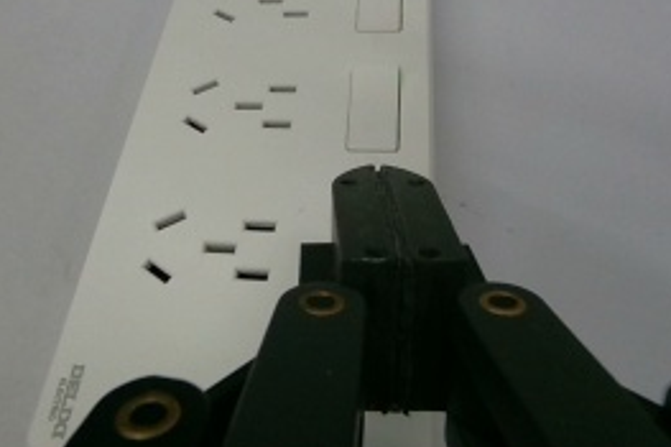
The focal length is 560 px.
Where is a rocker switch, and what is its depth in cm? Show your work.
Pixel: (371, 106)
Opposite edges: (348, 109), (399, 109)
Apparent size = 399 - 348 = 51 px
Real size: about 1.4 cm
Depth = focal length * real size / apparent size = 560 * 1.4 / 51 = 15.4 cm
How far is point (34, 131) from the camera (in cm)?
19.1
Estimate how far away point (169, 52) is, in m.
0.172
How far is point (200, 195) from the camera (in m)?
0.143
